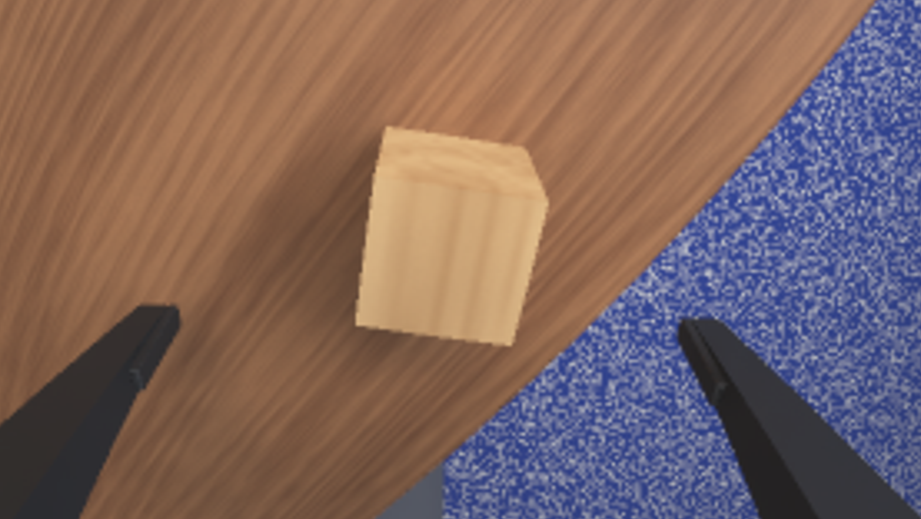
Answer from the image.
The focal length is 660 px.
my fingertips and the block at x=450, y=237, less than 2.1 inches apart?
Yes
